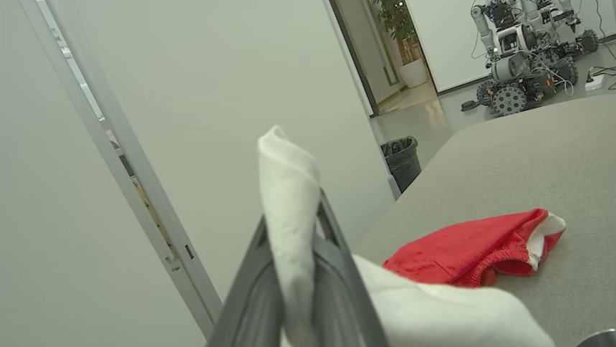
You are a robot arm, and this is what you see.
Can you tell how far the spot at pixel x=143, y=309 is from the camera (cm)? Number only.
69.3
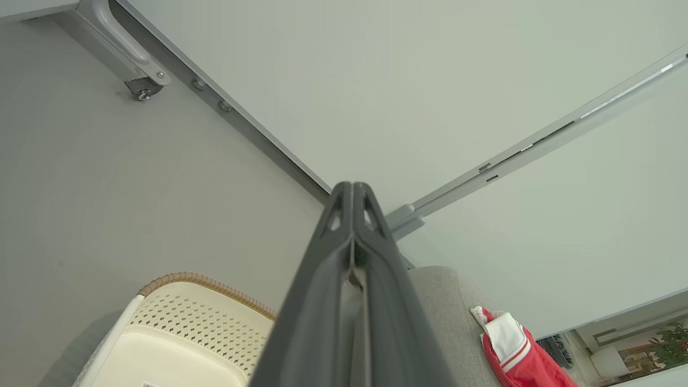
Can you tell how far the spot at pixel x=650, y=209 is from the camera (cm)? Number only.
92.0
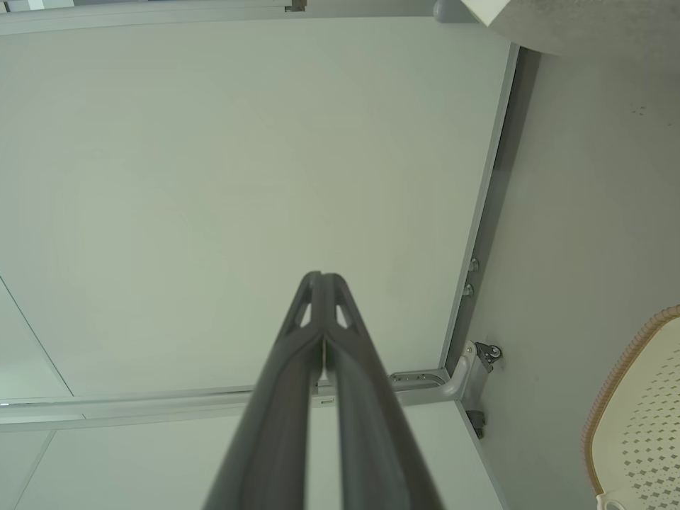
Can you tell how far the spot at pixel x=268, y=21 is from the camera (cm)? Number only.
60.2
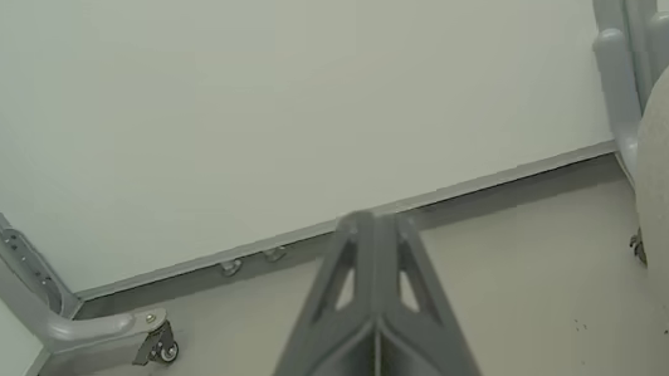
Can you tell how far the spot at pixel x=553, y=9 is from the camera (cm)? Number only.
75.7
